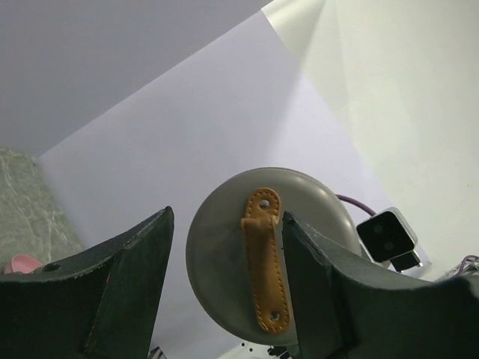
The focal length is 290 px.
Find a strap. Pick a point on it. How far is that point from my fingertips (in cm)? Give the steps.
Where the fingertips would meet: at (226, 216), depth ≈ 14.9 cm
Strap: at (260, 221), depth ≈ 16.4 cm
Forward = object depth − fingertip depth = 16.4 − 14.9 = 1.5 cm
Right of the fingertips ≈ 1.8 cm
Down from the fingertips ≈ 0.4 cm
Distance = √(forward² + right² + down²) = √(1.5² + 1.8² + 0.4²) = 2.4 cm
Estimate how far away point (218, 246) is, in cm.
17.2
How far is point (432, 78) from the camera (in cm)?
103.2
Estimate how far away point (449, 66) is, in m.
1.038
